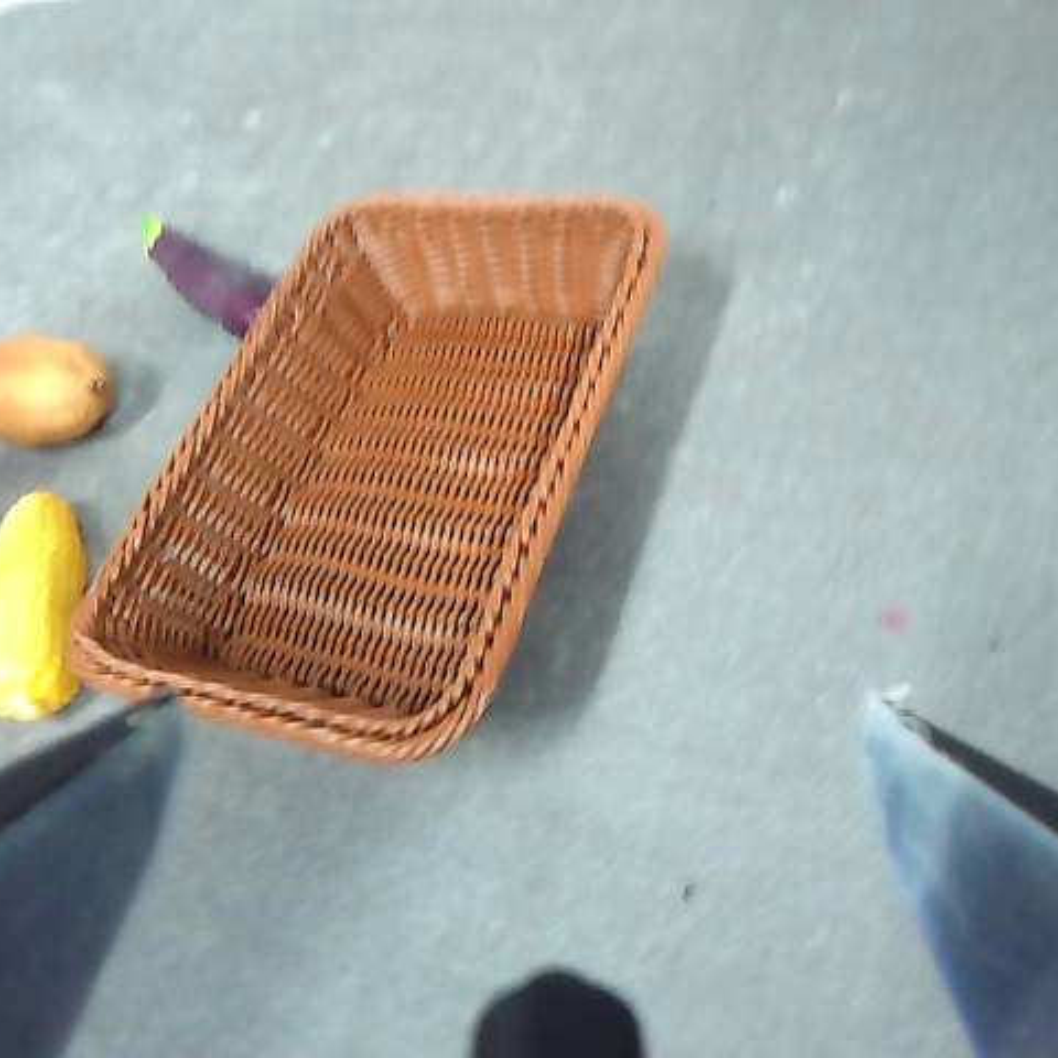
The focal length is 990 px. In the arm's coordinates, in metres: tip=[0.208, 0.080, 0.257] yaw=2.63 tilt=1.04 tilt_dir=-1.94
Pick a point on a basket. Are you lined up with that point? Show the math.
Basket: pixel (386, 463)
Spot straight below the gripper: (718, 1053)
Gap right in the image: about -0.134 m
Gap up in the image: about 0.260 m
Image right, in the arm's axes = (cos(yaw), sin(yaw)) = (cos(2.63), sin(2.63)) = (-0.872, 0.490)
Image up, in the arm's axes = (-sin(yaw), cos(yaw)) = (-0.490, -0.872)
Move = gap right * image right + gap up * image up = -0.134 * (-0.872, 0.490) + 0.260 * (-0.490, -0.872) = (-0.011, -0.292) m
Target = tip + move = (0.208, 0.080) + (-0.011, -0.292) = (0.197, -0.212) m
Length of the move = sqrt((-0.011)^2 + (-0.292)^2) = 0.292 m
Lined up (within 0.02 m)? 0.292 >= 0.02, so no
